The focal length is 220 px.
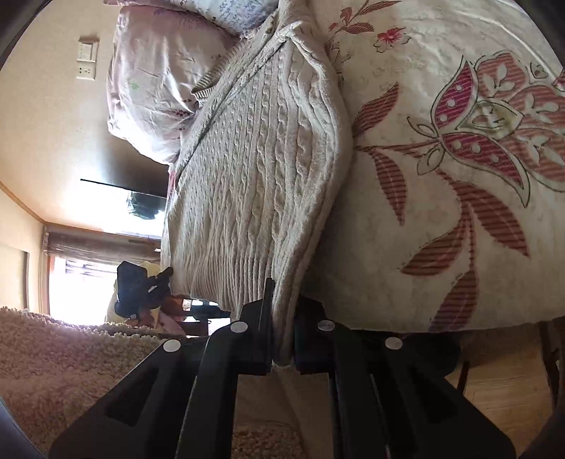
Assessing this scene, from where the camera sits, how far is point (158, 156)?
2.034ft

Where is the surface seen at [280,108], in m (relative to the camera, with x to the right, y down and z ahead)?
(-0.001, -0.099, 0.159)

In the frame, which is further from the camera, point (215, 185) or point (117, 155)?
point (117, 155)

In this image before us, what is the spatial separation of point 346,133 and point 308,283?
80mm

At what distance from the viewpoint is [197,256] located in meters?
0.261

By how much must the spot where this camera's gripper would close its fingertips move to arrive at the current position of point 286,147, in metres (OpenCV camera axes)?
(0.002, -0.093, 0.014)

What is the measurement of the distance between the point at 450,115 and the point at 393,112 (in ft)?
0.100

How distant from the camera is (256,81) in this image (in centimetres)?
21.7

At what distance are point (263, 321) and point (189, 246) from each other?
0.257 m

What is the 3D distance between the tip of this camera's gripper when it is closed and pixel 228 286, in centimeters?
6.9

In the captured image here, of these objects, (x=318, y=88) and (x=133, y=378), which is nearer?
(x=133, y=378)

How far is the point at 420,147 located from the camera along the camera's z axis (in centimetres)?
7.4

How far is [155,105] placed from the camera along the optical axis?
0.416 meters

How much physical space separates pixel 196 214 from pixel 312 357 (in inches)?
10.94

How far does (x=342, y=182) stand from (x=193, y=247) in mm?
239

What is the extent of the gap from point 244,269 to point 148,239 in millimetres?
2910

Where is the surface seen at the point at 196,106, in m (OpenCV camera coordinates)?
(-0.223, -0.323, 0.476)

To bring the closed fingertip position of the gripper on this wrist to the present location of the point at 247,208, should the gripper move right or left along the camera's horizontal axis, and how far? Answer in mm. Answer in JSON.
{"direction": "left", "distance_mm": 29}

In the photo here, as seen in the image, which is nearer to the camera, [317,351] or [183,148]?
[317,351]

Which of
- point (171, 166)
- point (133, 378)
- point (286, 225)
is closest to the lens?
point (133, 378)

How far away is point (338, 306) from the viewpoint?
9.7 cm

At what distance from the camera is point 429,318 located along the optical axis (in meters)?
0.063

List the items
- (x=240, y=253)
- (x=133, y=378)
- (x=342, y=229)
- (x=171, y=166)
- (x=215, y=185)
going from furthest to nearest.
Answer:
(x=171, y=166) > (x=215, y=185) > (x=240, y=253) > (x=342, y=229) > (x=133, y=378)

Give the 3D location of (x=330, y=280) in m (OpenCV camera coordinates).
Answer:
(0.024, 0.025, 0.103)

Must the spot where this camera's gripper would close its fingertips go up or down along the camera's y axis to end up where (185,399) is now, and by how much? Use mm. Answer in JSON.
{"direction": "down", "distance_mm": 19}

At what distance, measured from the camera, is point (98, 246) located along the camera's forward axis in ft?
7.208

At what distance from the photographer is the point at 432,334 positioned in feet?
0.199
